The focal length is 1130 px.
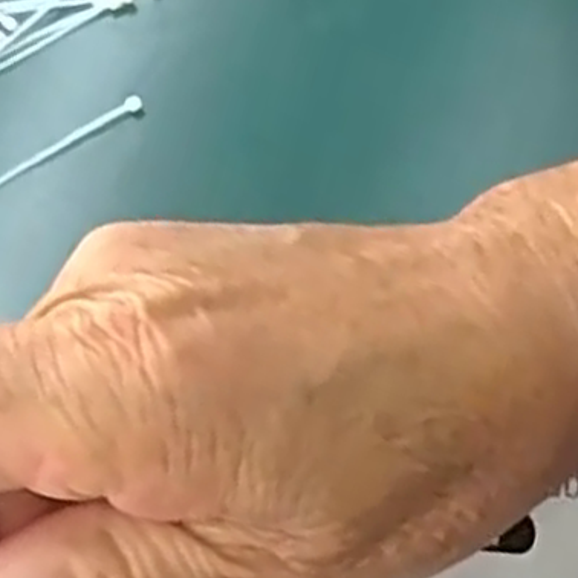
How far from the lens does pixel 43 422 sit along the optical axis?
166mm

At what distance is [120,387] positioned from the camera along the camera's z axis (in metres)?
0.165

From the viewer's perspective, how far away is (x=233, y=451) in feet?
0.553

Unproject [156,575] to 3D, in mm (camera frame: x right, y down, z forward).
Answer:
(-20, 44, 183)

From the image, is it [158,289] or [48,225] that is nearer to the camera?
[158,289]

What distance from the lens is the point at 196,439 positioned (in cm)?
16.7

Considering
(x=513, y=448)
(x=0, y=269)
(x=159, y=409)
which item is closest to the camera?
(x=159, y=409)

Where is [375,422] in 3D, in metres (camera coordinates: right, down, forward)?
(0.014, 0.021, 0.177)

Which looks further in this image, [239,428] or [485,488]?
[485,488]

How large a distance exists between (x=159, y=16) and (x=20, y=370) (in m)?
0.256

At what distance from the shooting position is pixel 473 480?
0.627 ft

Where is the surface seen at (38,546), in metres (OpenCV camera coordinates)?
(-0.039, 0.040, 0.182)

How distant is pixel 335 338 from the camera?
0.588ft

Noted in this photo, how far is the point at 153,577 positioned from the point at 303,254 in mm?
57

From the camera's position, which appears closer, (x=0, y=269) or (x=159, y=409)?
(x=159, y=409)

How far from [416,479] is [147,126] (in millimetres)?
223

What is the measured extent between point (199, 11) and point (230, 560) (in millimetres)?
259

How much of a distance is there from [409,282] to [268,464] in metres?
0.043

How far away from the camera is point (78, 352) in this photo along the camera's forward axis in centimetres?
16.8

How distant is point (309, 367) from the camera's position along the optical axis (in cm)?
17.4

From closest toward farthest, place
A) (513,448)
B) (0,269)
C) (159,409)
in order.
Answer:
(159,409)
(513,448)
(0,269)

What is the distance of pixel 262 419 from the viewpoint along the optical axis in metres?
0.169
